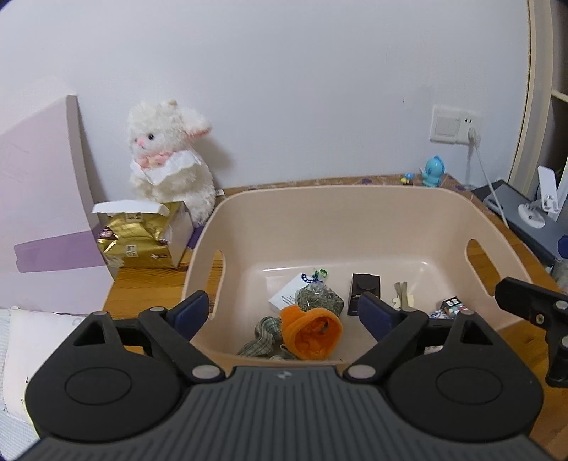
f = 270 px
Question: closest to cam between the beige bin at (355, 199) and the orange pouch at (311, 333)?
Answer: the orange pouch

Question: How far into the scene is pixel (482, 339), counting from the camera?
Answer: 69mm

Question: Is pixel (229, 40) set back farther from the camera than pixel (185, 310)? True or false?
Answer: true

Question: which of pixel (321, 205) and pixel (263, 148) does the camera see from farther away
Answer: pixel (263, 148)

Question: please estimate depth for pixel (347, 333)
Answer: 276mm

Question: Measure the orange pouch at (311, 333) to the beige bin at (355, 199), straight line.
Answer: 162mm

